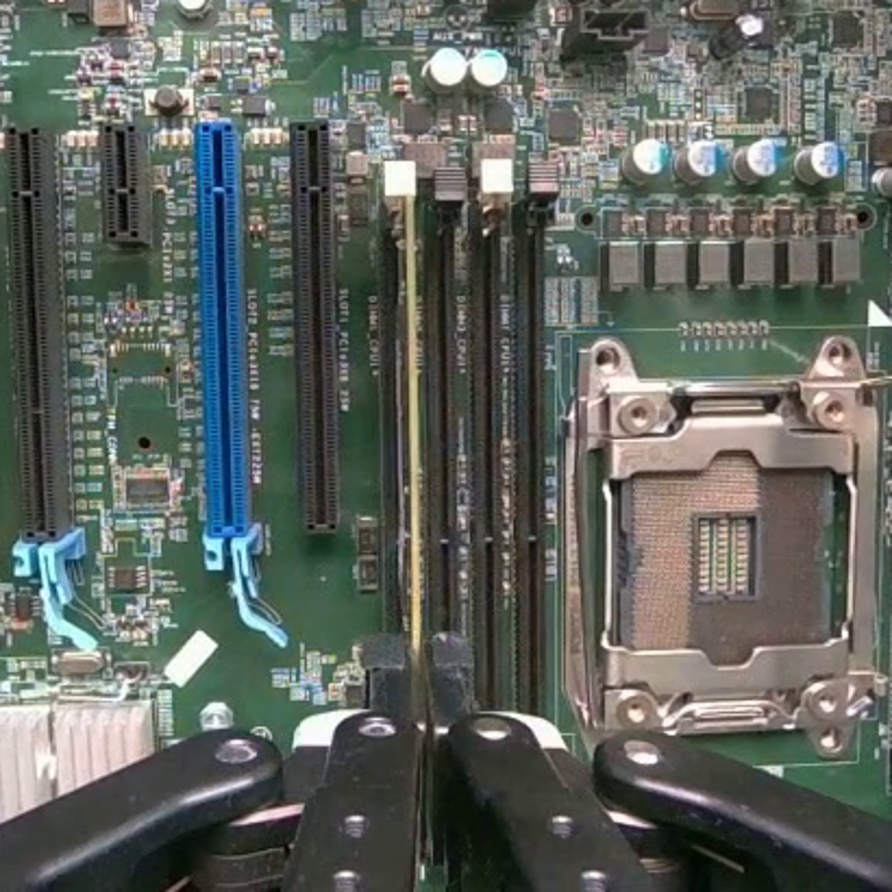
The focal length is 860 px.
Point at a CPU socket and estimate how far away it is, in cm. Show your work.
Pixel: (721, 499)
Edge pixels: (721, 382), (725, 733)
Size in the image = sqrt((725 - 721)**2 + (733 - 382)**2) = 351 px
Physical size ~ 8.3 cm
Distance from the camera = focal length * physical size / size in the image = 860 * 8.3 / 351 = 20.3 cm
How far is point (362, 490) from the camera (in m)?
0.20
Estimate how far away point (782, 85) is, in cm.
19.8
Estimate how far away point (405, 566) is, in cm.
19.7
